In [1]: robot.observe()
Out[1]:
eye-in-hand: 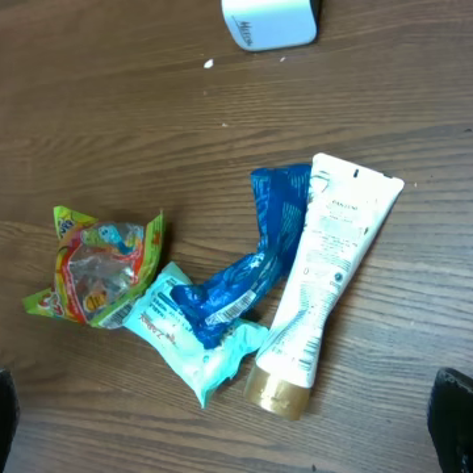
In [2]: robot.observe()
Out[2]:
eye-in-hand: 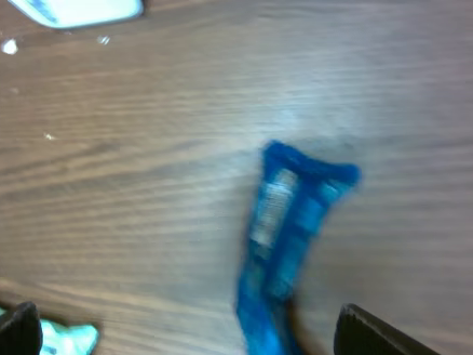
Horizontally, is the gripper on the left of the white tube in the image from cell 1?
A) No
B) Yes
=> B
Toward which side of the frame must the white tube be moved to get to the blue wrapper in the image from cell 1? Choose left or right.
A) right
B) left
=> B
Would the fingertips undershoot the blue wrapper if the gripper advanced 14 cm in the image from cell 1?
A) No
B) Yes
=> B
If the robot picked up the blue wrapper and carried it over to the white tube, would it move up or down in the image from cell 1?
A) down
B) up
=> B
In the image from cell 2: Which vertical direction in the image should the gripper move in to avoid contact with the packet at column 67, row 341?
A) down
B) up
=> B
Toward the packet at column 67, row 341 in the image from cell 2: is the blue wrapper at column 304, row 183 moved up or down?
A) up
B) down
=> B
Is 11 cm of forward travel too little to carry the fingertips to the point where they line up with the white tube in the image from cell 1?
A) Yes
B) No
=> A
